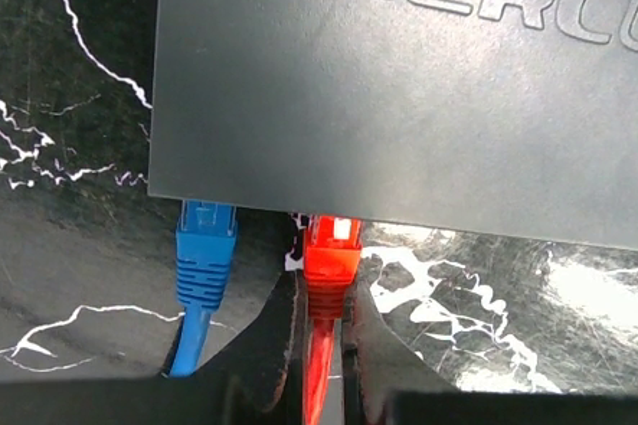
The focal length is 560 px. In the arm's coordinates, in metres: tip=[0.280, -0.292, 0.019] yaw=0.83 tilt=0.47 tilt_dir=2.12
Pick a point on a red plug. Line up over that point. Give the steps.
Red plug: at (331, 238)
Spot straight below the gripper: (329, 288)
Error right in the picture ≈ -0.001 m
Error up in the picture ≈ 0.020 m
Picture right, in the arm's axes = (cos(yaw), sin(yaw)) = (cos(0.83), sin(0.83)) = (0.675, 0.738)
Picture up, in the arm's axes = (-sin(yaw), cos(yaw)) = (-0.738, 0.675)
Move = error right · picture right + error up · picture up = -0.001 · (0.675, 0.738) + 0.020 · (-0.738, 0.675) = (-0.015, 0.013) m
Target = tip + move = (0.280, -0.292) + (-0.015, 0.013) = (0.265, -0.279) m
Length of the move = √((-0.015)² + 0.013²) = 0.01985 m
Lined up to begin with (within 0.02 m)? 0.01985 < 0.02, so yes
